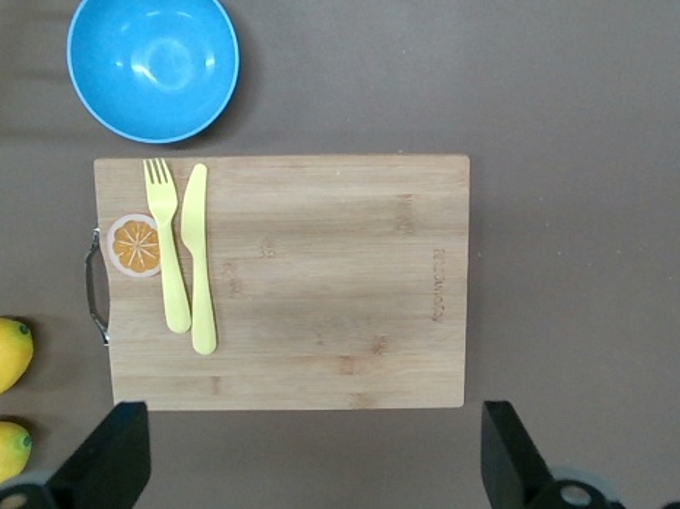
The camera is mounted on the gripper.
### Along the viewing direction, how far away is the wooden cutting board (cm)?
50.5

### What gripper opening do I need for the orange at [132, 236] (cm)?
4.4

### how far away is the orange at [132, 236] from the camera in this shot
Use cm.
49.6

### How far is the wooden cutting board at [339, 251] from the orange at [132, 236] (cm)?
18.3

